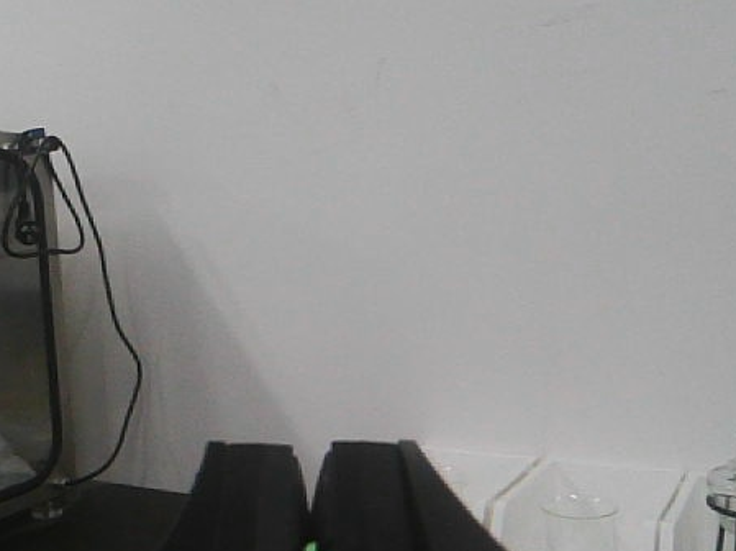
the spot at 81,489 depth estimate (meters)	1.3
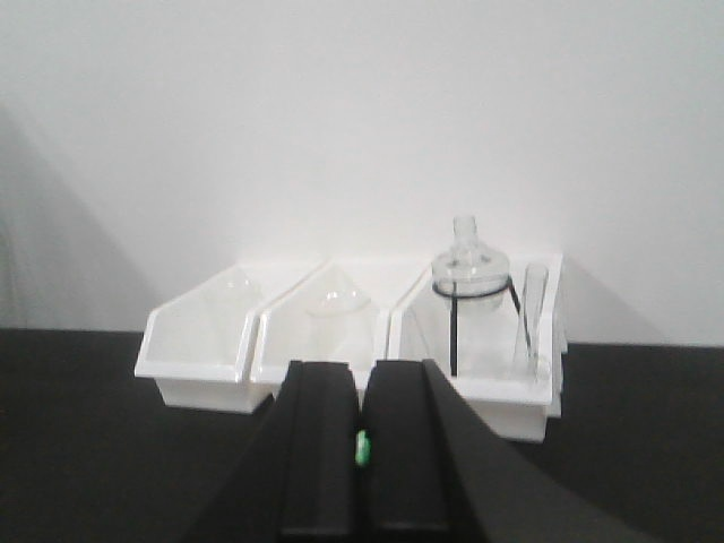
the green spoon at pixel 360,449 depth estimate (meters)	0.1
